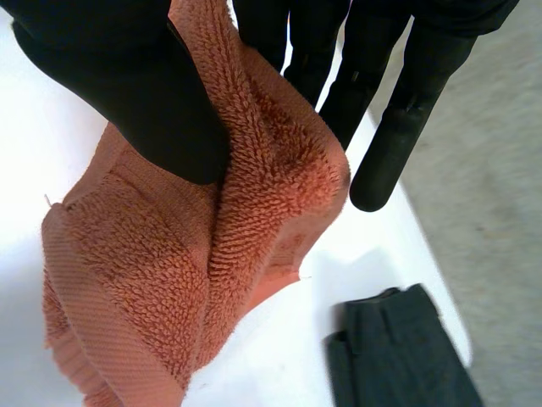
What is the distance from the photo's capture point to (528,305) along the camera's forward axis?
24.42 inches

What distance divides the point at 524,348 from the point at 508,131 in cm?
41.3

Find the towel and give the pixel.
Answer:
[211,254]

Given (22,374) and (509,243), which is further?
(509,243)

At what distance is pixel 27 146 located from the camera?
0.27 metres

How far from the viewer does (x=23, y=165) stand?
0.863 feet

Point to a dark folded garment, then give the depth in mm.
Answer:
[398, 352], 386 mm

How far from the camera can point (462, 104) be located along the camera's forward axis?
2.098ft

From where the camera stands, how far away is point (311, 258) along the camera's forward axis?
444mm

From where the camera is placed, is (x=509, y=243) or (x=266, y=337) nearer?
(x=266, y=337)

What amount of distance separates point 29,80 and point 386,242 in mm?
554

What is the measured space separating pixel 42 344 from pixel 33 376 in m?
0.02

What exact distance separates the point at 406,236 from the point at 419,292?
20.9cm

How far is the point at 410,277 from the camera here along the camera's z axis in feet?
2.00

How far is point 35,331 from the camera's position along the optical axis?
0.754 feet

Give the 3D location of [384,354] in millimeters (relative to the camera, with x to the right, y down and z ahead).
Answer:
(131, 173, 373)

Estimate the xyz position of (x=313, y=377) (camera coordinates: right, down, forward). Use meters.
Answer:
(0.052, 0.200, 0.376)

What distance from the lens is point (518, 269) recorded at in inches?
24.47

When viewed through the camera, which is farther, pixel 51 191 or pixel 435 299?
pixel 435 299
